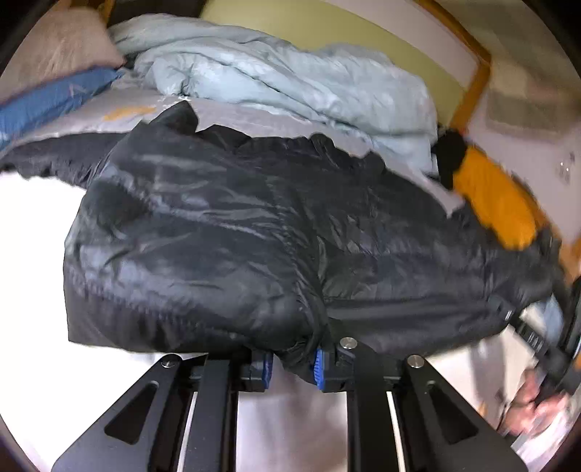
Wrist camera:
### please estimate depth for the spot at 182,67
0.430m

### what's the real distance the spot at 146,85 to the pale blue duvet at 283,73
0.435m

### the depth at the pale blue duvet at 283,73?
0.502m

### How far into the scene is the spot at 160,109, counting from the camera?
0.390m

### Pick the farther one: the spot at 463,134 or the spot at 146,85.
The spot at 463,134

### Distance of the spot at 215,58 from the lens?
0.438m

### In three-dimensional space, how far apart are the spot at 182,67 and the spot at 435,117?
0.873m

